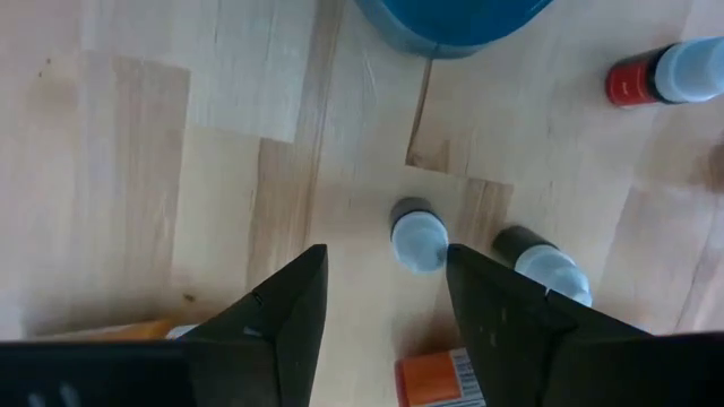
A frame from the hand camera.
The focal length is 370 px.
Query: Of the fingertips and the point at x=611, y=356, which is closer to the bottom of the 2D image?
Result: the point at x=611, y=356
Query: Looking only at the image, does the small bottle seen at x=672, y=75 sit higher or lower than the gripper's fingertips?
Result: higher
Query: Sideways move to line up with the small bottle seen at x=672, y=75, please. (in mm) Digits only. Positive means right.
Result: 80
